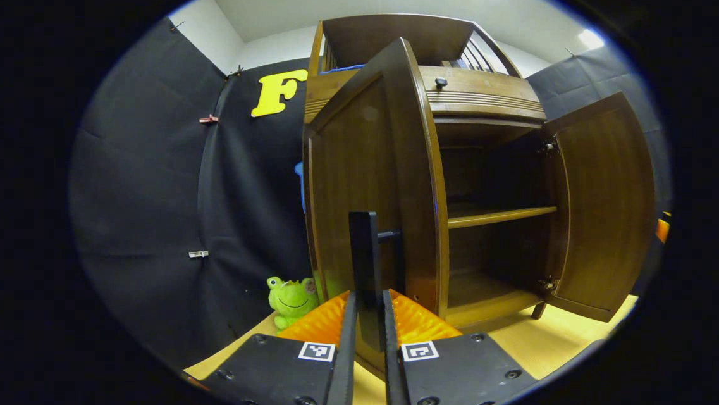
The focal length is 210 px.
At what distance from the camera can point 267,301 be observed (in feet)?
2.738

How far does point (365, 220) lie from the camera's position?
4.80 inches

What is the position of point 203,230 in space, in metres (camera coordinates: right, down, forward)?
(-0.706, 0.150, 0.707)

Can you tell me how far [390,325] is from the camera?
0.084 m

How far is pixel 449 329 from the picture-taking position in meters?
0.073

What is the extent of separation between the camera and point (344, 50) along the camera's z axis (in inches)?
24.02

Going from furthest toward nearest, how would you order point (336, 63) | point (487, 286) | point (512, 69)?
point (336, 63), point (487, 286), point (512, 69)

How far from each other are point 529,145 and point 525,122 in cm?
9.3

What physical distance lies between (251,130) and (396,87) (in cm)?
89.5

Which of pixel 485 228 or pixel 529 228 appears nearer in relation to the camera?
pixel 529 228

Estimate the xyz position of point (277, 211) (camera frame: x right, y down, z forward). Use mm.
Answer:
(-360, 44, 834)

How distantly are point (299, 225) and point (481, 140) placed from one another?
2.584ft

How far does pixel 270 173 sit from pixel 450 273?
35.52 inches

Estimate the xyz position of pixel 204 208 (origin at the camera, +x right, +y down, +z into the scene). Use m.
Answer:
(-0.699, 0.037, 0.717)

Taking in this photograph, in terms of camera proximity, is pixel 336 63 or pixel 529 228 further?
pixel 336 63

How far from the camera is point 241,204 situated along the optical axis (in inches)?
31.73

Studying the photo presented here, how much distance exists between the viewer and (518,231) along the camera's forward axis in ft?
1.603

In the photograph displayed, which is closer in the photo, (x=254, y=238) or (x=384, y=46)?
(x=384, y=46)

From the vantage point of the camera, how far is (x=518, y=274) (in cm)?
46.1

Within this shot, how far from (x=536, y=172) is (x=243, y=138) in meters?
1.127

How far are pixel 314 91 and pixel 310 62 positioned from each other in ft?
0.501

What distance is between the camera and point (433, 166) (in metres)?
0.134

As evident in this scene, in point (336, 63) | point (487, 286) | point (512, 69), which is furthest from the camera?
point (336, 63)
